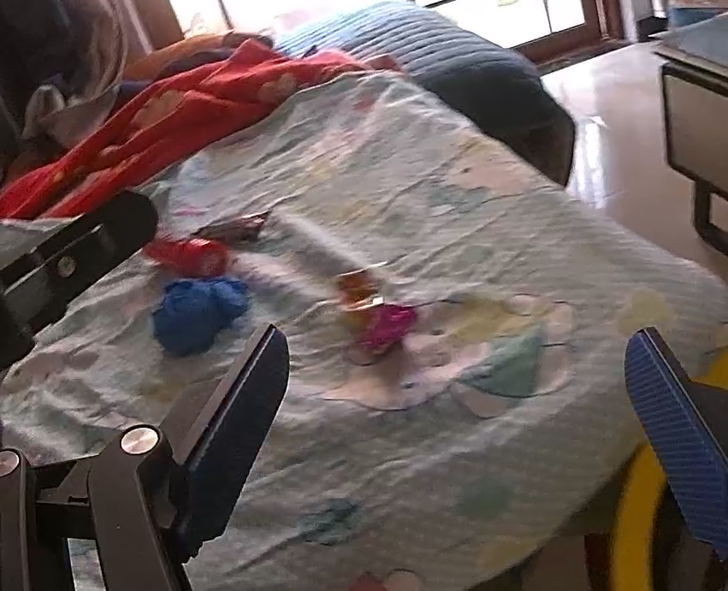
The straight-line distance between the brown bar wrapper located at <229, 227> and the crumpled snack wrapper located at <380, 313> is 21 centimeters.
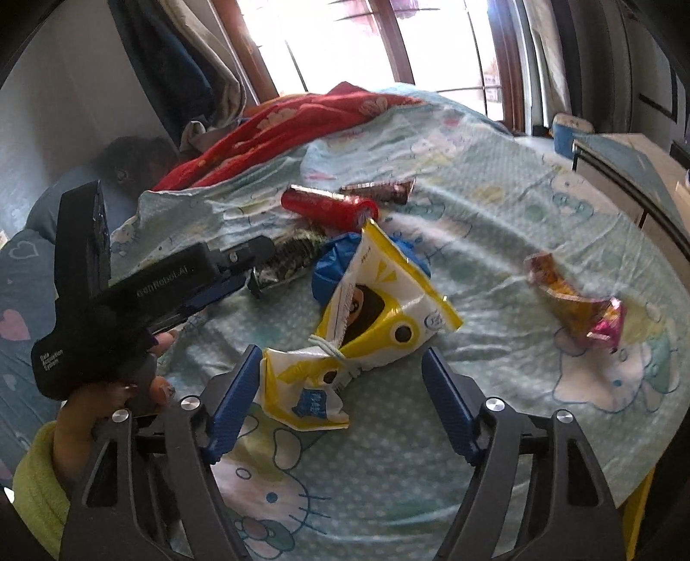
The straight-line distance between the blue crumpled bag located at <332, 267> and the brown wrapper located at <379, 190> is 11 centimeters.
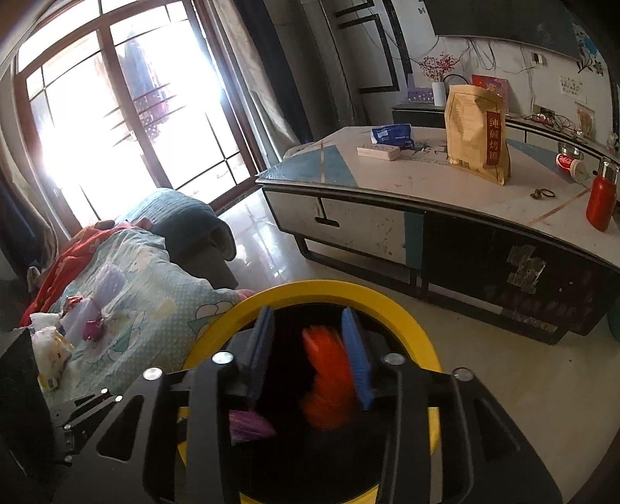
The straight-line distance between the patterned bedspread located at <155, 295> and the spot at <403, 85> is 231 centimeters.
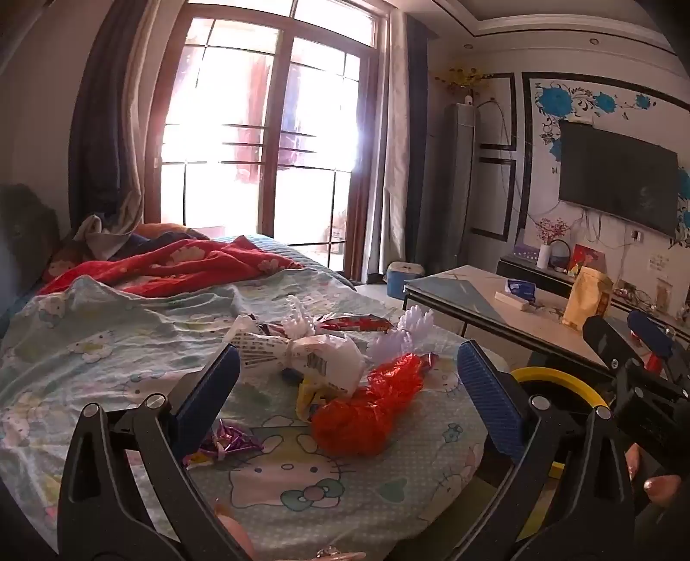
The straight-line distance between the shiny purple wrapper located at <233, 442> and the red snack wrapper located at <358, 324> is 22 centimeters.
